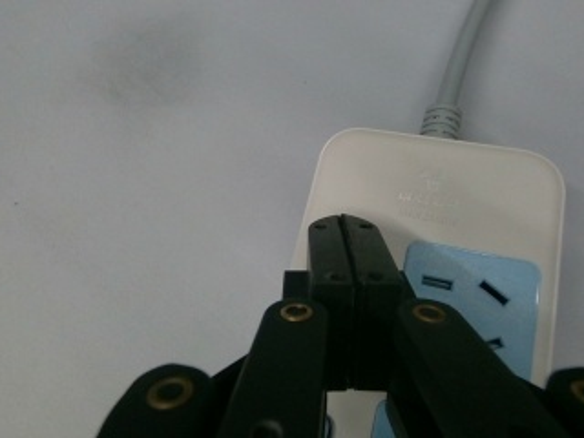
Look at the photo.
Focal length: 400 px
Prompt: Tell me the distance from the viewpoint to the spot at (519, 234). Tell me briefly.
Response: 10.4 cm.

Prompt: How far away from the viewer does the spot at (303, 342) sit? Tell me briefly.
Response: 6.2 cm.

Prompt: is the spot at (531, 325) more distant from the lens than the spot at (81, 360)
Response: no

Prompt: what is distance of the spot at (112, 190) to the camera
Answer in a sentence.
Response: It's about 16.7 cm away.

